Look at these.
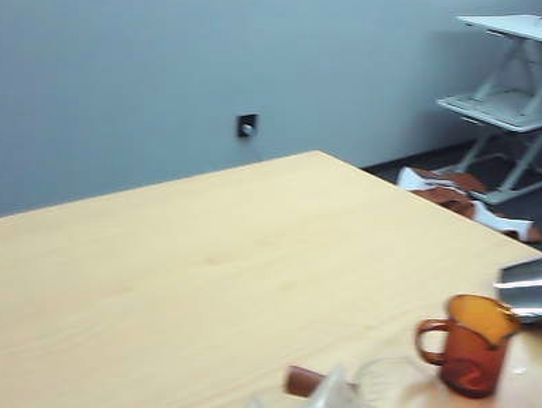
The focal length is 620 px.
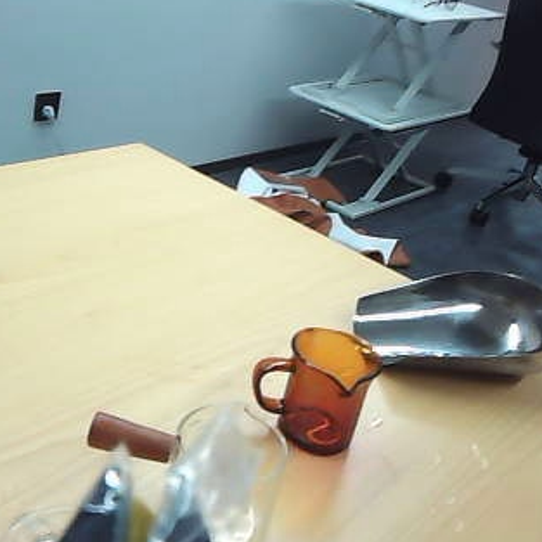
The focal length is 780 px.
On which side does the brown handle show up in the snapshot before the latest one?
Right.
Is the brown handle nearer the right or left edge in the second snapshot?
Left.
